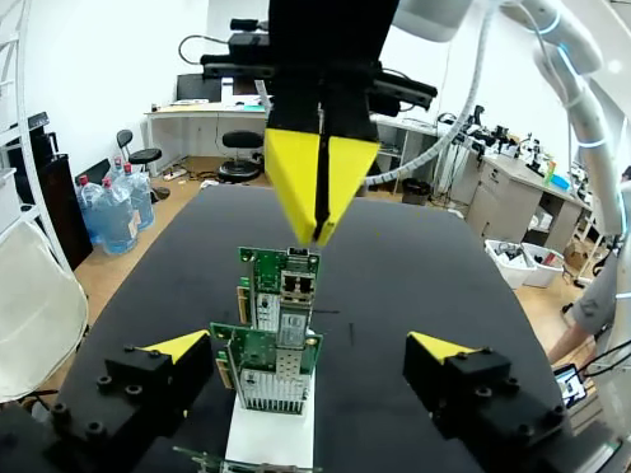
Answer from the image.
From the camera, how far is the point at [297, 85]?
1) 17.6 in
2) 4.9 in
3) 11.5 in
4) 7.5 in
2
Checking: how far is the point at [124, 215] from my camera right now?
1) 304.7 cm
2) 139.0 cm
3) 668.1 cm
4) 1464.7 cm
2
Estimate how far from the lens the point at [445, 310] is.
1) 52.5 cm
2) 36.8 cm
2
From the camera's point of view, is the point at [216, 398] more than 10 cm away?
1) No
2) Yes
2
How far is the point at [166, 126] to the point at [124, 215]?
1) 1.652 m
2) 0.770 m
1
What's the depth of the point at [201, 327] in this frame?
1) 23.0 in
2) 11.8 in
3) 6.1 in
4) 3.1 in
2
